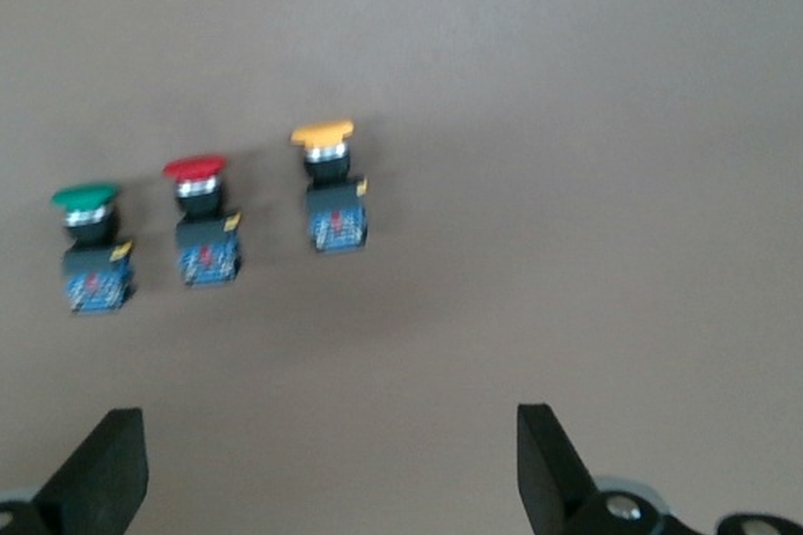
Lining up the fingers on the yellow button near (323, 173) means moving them 2 cm to the left and 4 cm up.
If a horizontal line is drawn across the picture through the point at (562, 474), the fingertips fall above it.
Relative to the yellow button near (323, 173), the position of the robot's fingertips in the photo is lower.
